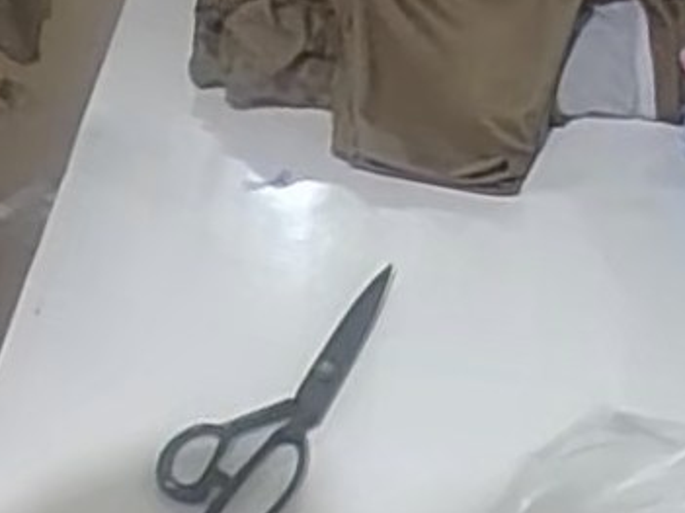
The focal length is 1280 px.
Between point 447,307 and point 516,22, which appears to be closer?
point 447,307

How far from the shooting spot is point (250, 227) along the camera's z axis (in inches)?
35.23

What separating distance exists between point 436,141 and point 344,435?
9.35 inches

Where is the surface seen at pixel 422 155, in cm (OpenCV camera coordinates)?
(5.6, -7.1, 90.5)

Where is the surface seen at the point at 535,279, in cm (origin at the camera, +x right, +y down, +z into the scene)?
(12.6, 1.5, 83.5)

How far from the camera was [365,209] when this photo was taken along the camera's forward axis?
892 mm

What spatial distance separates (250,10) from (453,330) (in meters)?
0.30

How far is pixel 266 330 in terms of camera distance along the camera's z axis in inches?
32.79

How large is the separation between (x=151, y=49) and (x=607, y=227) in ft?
1.35

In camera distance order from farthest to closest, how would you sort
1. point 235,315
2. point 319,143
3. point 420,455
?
1. point 319,143
2. point 235,315
3. point 420,455

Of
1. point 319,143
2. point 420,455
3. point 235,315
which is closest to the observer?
point 420,455

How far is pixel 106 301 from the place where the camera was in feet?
2.75

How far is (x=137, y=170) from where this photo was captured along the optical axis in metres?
0.93

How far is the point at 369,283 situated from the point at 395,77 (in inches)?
8.01

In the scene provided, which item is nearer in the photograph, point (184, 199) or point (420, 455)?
point (420, 455)

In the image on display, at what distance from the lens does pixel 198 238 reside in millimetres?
890

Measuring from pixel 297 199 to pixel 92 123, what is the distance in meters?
0.17

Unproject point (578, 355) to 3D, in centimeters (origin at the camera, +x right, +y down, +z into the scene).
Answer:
(14.5, 6.1, 78.2)

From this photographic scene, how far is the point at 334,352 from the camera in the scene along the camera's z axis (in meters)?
0.75

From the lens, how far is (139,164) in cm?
93.6

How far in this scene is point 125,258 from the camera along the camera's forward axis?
86.9 centimetres

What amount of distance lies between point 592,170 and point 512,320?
0.14m

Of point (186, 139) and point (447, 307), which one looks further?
point (186, 139)
